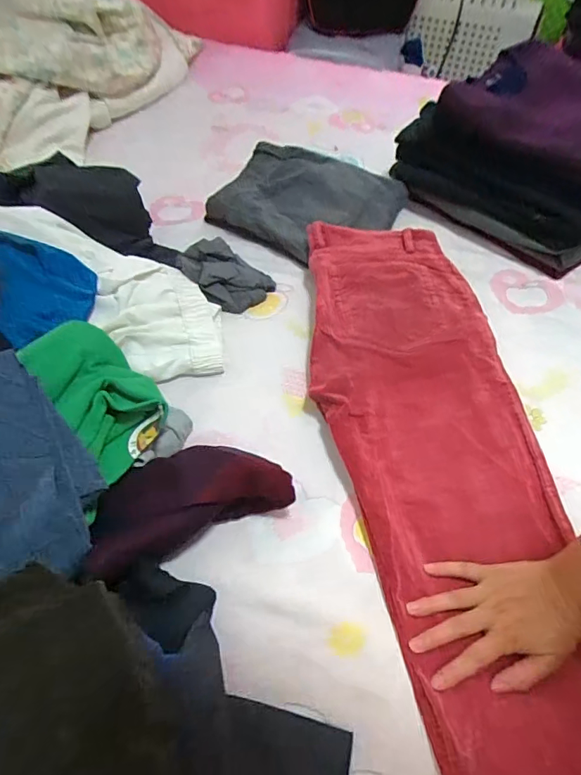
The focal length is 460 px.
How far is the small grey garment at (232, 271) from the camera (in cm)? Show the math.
Endpoints: (188, 247), (259, 304)
Actual size: about 14.2 cm
Size in the image = sqrt((259 - 188)^2 + (304 - 247)^2) = 91 px
Depth = focal length * actual size / size in the image = 460 * 14.2 / 91 = 71.8 cm
